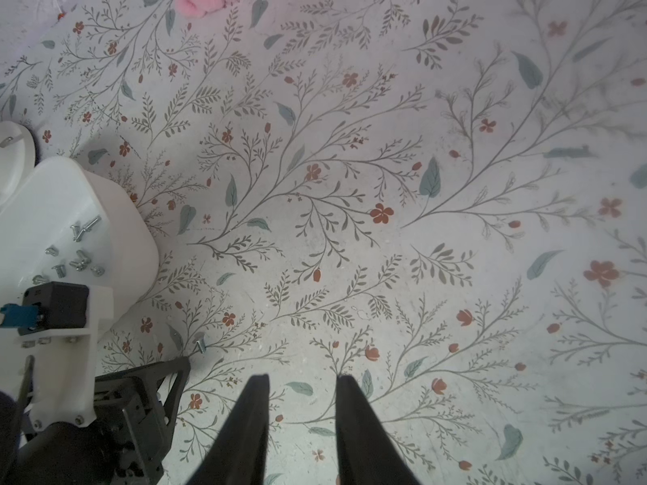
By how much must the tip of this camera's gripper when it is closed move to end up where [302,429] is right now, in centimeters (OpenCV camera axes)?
(-1.3, 11.2, 15.8)

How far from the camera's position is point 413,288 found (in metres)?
0.24

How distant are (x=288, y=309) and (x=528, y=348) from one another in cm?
19.6

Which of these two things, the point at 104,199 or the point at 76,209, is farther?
the point at 76,209

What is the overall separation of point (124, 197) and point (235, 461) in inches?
12.37

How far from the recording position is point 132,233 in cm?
25.4

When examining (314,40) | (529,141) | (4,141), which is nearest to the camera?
(529,141)

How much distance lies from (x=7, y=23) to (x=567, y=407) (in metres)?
0.77

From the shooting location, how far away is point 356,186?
0.26 meters

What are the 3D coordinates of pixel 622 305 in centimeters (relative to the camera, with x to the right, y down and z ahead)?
(21.5, 4.2, 21.7)

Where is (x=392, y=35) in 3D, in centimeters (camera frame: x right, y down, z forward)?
(6.4, -18.3, 26.0)

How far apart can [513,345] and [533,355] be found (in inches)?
0.56

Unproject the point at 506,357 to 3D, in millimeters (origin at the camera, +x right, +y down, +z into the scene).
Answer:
(142, 84, 228)

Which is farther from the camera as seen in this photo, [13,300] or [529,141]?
[13,300]

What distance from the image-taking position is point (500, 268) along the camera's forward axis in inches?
9.14

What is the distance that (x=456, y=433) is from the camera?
231mm

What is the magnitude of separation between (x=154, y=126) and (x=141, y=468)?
31.4cm

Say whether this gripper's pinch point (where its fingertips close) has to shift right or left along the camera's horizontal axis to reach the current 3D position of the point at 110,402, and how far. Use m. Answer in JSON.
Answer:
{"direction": "left", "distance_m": 0.146}

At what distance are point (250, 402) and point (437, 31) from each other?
308 mm

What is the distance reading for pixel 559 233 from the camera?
22.6 cm

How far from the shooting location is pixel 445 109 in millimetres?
247

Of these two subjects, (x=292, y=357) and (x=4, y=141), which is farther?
(x=4, y=141)

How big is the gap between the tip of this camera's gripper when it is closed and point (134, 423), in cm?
17.3

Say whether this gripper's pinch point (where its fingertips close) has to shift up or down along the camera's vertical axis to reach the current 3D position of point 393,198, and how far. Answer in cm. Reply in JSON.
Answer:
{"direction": "up", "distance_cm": 8.6}

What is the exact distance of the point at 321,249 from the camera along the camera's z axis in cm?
26.0

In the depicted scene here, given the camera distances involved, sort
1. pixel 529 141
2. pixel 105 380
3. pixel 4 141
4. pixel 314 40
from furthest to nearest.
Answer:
pixel 4 141 > pixel 314 40 > pixel 529 141 > pixel 105 380

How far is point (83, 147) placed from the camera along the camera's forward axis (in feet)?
1.07
